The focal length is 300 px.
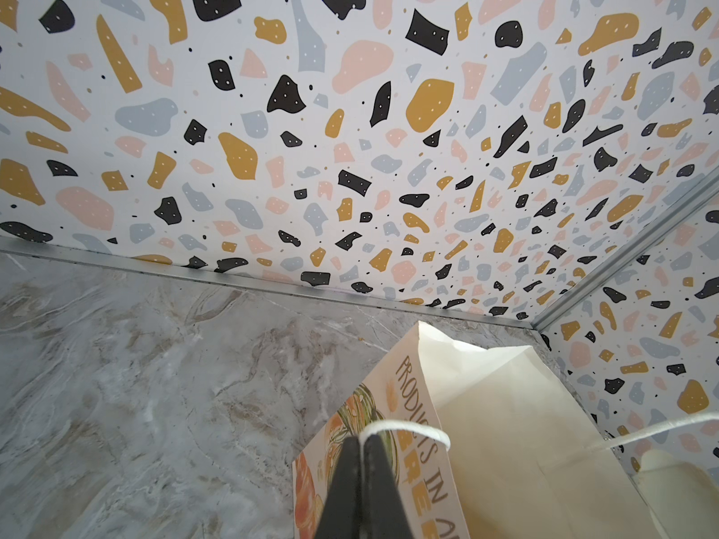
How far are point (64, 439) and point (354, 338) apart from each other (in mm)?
364

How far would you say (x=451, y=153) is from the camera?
0.460m

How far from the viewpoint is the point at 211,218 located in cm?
44.7

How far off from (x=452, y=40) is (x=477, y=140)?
0.134 meters

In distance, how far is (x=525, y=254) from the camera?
2.141 feet

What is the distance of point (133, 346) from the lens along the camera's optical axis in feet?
1.191

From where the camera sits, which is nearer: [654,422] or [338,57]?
[338,57]

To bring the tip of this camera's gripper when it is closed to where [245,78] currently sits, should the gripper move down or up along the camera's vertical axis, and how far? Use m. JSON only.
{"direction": "up", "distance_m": 0.252}

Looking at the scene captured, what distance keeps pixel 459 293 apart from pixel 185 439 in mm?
581

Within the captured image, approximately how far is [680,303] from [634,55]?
19.52 inches

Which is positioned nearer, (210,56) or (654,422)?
(210,56)

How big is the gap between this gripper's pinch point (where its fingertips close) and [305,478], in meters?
0.265

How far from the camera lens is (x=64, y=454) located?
275 millimetres

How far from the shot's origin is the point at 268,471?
33.4cm

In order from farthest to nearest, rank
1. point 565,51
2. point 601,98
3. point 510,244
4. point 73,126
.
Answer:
point 510,244 > point 601,98 > point 565,51 > point 73,126

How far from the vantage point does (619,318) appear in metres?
0.707

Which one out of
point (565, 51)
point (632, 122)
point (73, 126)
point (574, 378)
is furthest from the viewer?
point (574, 378)

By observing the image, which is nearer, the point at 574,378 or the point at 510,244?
the point at 510,244

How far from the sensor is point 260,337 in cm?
44.3

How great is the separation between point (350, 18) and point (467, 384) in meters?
0.360

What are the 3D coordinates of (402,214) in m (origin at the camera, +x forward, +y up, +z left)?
(0.517, 0.085, -0.073)

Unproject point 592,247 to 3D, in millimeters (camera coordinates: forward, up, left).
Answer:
(684, 46, -530)

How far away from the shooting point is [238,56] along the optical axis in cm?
32.8

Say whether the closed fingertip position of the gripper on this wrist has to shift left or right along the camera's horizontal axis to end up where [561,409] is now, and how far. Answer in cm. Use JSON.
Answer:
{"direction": "right", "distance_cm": 14.7}

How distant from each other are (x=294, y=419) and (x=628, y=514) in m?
0.329

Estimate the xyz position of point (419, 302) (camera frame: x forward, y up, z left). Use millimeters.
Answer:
(695, -75, -138)

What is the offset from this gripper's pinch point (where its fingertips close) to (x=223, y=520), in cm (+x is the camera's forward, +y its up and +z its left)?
(19.8, -17.9, 13.6)
